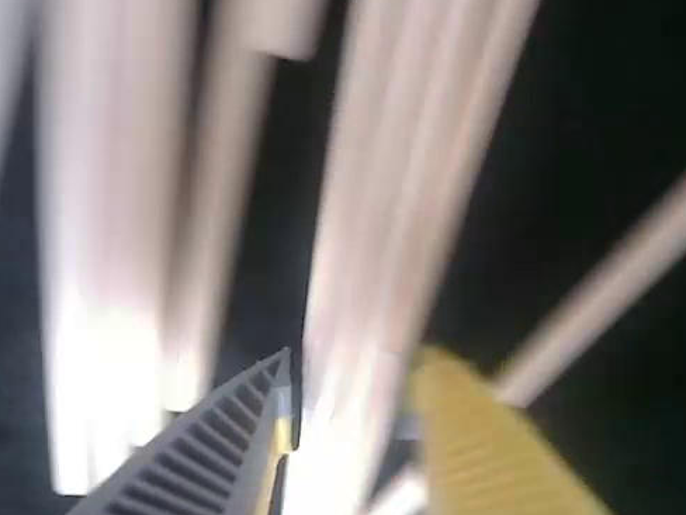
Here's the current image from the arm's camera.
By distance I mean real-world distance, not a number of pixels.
Distance, point (439, 299) to point (155, 56)? Tell me briefly. -> roughly 6.4 cm
what depth is point (453, 103) at
Tell me briefly. -> It's 10.4 cm away.
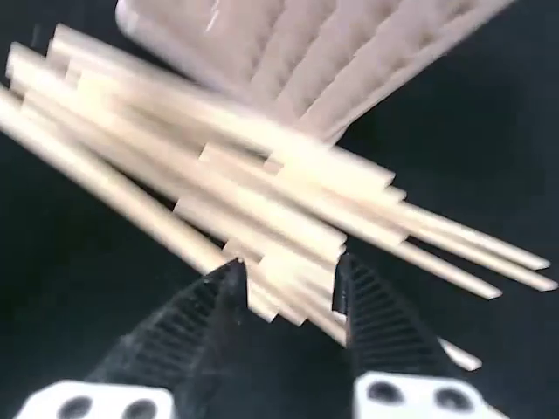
Distance, point (501, 37) to point (445, 376)? Tell me briefly. -> roughly 27.7 cm
what depth is point (73, 278) at
Tell me briefly. -> It's 18.3 cm away.
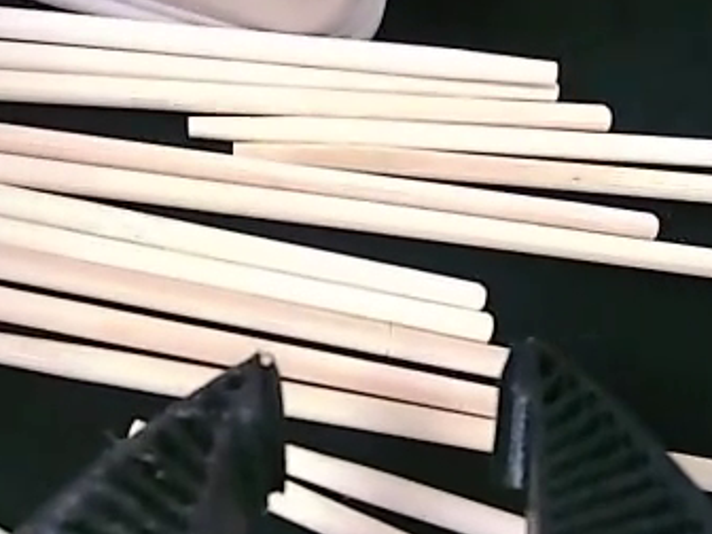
Distance, point (81, 507) to point (359, 62)? Tell me briefly. -> roughly 11.0 cm
what depth is point (422, 79) at
Tell me briefly. -> It's 18.8 cm away.
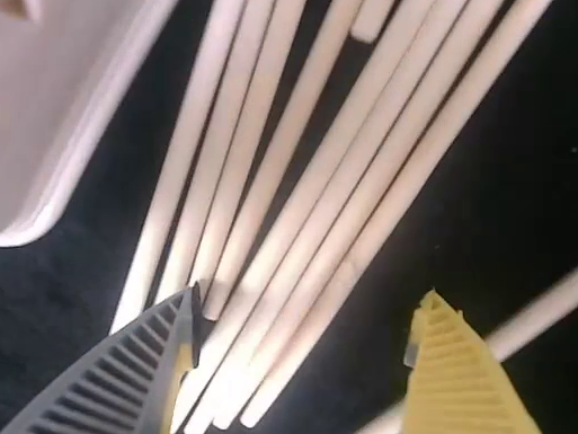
Distance, point (161, 103) to point (218, 27)? Tell me briefly. -> roughly 2.3 cm
what depth is point (373, 44) at
Tell me briefly. -> It's 11.3 cm away.
